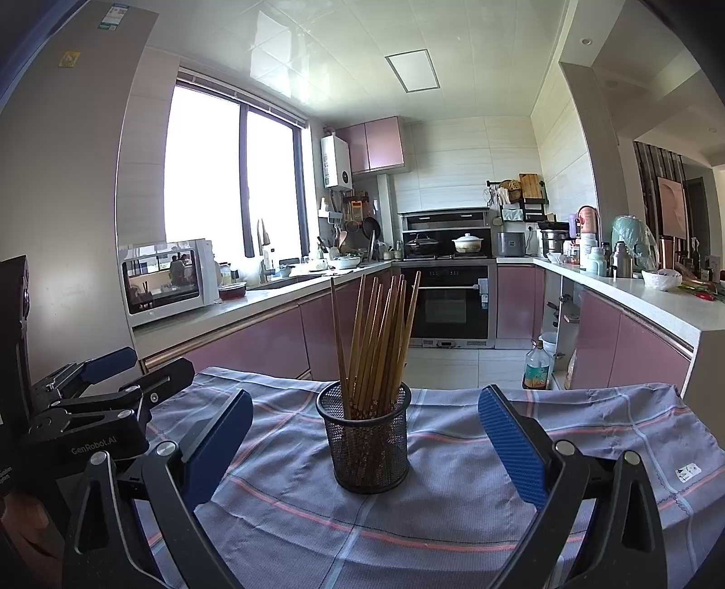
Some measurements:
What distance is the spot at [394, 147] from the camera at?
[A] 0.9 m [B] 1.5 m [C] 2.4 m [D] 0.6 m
C
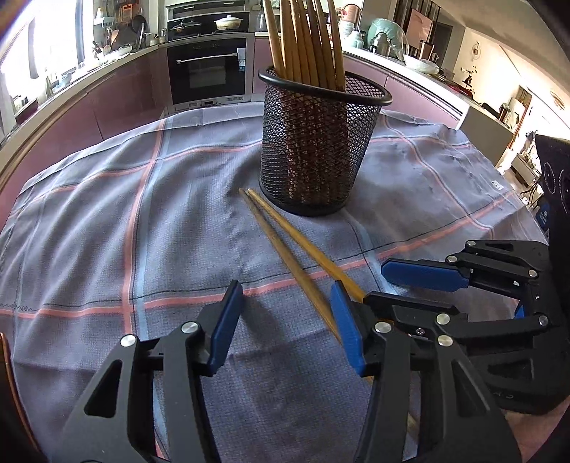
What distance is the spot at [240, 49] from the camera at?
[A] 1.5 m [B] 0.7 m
A
